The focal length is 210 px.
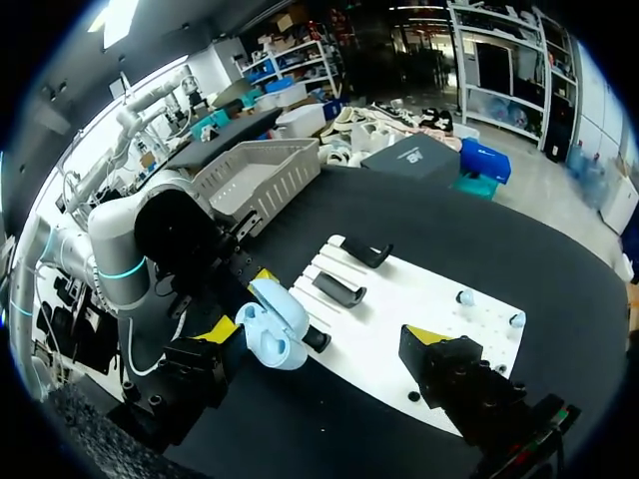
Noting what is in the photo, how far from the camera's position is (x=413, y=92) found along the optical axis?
2895 millimetres

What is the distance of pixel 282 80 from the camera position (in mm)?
1945

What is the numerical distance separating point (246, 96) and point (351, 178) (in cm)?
343.8

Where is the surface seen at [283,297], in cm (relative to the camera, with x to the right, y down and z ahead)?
(-2.3, 2.7, 11.6)

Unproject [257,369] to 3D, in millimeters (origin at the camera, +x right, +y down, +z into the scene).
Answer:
(-85, 152, 228)

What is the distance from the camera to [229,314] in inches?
5.68

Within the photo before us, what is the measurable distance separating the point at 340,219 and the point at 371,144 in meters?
0.631

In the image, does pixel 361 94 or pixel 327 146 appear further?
pixel 361 94

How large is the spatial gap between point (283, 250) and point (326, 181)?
18.6 cm

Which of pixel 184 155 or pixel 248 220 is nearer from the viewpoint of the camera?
pixel 248 220

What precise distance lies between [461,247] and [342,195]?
229mm

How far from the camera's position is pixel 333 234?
1.077ft

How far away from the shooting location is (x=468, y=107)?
184.1 cm

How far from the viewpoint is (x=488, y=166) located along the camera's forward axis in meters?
0.831

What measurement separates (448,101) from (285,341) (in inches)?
160.23

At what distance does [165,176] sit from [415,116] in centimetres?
120.9

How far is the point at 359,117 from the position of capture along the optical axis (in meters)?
0.940

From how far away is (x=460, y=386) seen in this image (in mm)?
48

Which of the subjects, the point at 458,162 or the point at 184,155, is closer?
the point at 458,162

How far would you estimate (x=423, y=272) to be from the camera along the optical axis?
0.238 metres

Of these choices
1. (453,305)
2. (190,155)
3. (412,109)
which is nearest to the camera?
(453,305)

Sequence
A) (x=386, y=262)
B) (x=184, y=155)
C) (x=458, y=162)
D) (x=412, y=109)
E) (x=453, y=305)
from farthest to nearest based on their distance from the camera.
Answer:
(x=412, y=109) > (x=184, y=155) > (x=458, y=162) > (x=386, y=262) > (x=453, y=305)

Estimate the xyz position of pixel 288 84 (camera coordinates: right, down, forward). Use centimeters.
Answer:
(-44.2, -205.3, 197.3)
